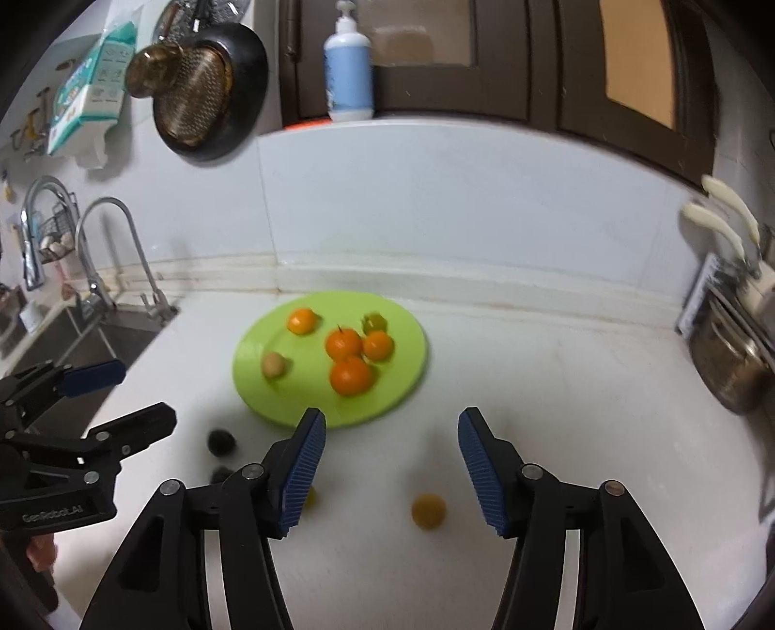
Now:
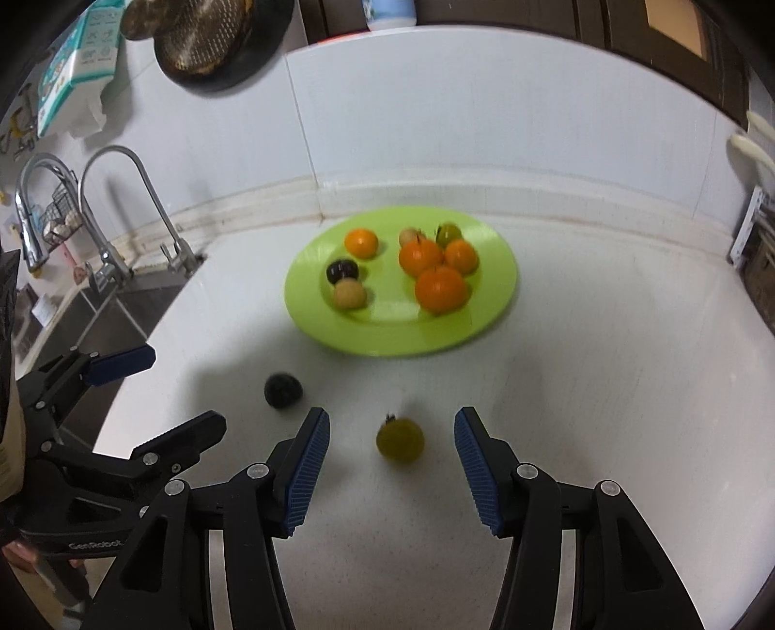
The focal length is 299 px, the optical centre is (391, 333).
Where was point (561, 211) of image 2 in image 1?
[492, 297]
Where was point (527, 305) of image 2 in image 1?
[431, 391]
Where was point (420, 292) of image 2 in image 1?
[332, 378]
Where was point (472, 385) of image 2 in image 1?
[364, 456]
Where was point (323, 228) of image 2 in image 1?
[277, 302]
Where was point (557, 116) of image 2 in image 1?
[492, 206]
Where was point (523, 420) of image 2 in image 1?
[402, 490]
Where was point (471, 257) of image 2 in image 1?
[385, 347]
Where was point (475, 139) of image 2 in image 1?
[413, 231]
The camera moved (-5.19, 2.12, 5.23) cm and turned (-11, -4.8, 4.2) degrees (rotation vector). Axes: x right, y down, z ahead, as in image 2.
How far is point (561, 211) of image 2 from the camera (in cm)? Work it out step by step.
Same point in image 1: (492, 297)
Lens distortion: too large to triangulate
Depth ≈ 31.7 cm
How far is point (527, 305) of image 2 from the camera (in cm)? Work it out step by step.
Same point in image 1: (431, 391)
Lens distortion: too large to triangulate
Depth ≈ 24.1 cm
